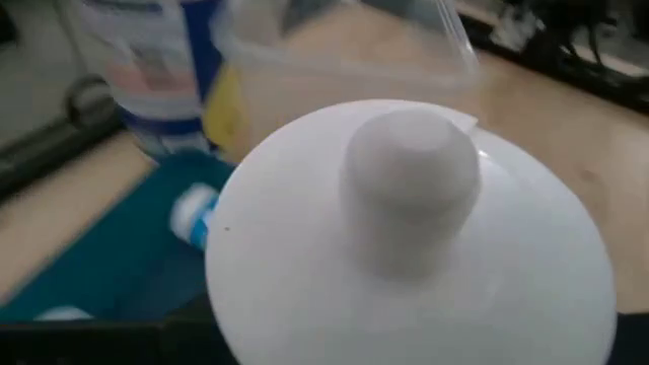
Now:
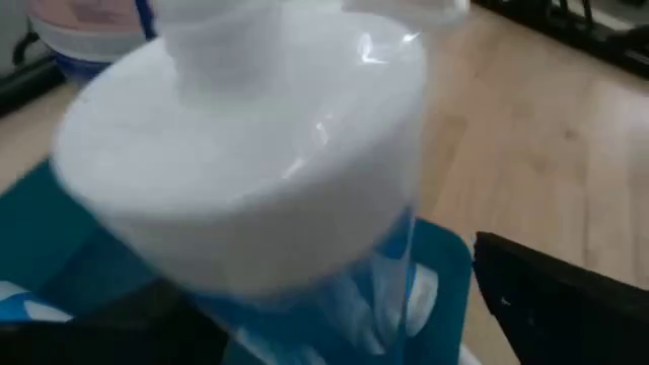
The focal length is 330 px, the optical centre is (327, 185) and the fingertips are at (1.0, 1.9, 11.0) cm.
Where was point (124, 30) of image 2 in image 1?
[184, 94]
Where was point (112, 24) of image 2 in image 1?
[175, 90]
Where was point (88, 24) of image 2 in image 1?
[157, 92]
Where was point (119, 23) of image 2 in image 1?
[180, 89]
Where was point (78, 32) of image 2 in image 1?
[148, 97]
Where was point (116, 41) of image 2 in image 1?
[177, 102]
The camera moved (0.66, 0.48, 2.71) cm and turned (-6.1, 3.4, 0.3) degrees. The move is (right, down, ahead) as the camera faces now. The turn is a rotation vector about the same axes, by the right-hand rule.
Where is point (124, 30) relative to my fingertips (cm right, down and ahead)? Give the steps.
Same point in image 1: (184, 94)
Lens distortion: small
With the camera's turn undone = (184, 94) rotated by (6.1, -3.4, -0.3) degrees = (154, 52)
Parallax in x = 154 - 124 = 30 px
Pixels from centre = 154 - 327 = -173 px
Depth = (focal length · move right - pixels from centre · move ahead) / parallax = (330 · 0.66 - (-173) · 2.71) / 30 = (217.8 - (-468.83)) / 30 = 686.63 / 30 = 22.9 cm
Right of the camera ≈ -14.3 cm
Down from the camera ≈ -10.9 cm
Offset = (right, down, depth) - fingertips = (-14.3, -10.9, 22.9) - (1.0, 1.9, 11.0) = (-15.3, -12.8, 11.9) cm
Between the fingers? no
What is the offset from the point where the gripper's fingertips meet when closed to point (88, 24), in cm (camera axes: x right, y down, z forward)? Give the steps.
Same point in image 1: (157, 92)
Lens distortion: small
With the camera's turn undone = (157, 92) rotated by (6.1, -3.4, -0.3) degrees = (124, 50)
Parallax in x = 124 - 88 = 36 px
Pixels from centre = 124 - 327 = -203 px
Depth = (focal length · move right - pixels from centre · move ahead) / parallax = (330 · 0.66 - (-203) · 2.71) / 36 = (217.8 - (-550.13)) / 36 = 767.93 / 36 = 21.3 cm
Right of the camera ≈ -15.6 cm
Down from the camera ≈ -10.6 cm
Offset = (right, down, depth) - fingertips = (-15.6, -10.6, 21.3) - (1.0, 1.9, 11.0) = (-16.6, -12.5, 10.3) cm
Between the fingers? no
